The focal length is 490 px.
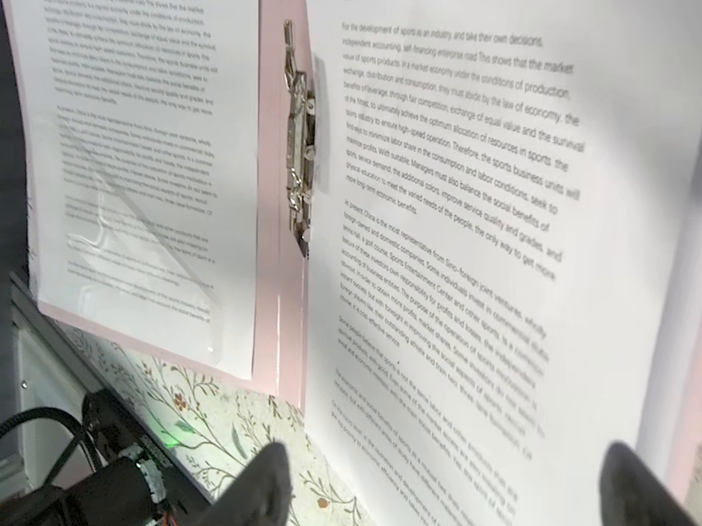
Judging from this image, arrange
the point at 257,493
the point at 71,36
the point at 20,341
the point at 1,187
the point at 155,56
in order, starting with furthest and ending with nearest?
the point at 20,341 > the point at 1,187 > the point at 71,36 > the point at 155,56 > the point at 257,493

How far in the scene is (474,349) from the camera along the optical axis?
201 millimetres

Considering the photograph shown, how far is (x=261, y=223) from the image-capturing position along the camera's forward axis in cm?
33.3

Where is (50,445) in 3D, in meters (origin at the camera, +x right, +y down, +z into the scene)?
(-0.355, 0.201, 0.724)

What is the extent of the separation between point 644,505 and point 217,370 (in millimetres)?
354

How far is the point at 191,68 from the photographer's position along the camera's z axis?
1.033 feet

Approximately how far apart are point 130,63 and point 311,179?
5.89 inches

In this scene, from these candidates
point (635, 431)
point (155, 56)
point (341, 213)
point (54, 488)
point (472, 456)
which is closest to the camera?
point (635, 431)

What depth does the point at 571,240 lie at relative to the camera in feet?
0.512

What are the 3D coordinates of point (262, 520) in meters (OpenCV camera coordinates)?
(-0.012, 0.036, 0.086)

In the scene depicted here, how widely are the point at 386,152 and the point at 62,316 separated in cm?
35.1

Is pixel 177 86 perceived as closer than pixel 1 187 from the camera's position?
Yes

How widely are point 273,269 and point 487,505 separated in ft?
0.616

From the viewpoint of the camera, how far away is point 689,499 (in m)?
0.199

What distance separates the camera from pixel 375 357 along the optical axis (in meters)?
0.269

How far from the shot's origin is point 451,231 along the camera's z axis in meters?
0.201

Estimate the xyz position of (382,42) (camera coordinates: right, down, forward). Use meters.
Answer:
(0.014, -0.095, 0.217)

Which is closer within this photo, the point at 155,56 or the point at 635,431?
the point at 635,431

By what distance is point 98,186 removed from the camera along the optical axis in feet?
1.294

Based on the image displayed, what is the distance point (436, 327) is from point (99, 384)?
1.546 feet

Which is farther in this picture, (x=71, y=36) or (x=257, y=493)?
(x=71, y=36)

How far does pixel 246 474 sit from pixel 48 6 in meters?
0.379

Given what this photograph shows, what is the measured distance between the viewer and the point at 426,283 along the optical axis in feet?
0.732
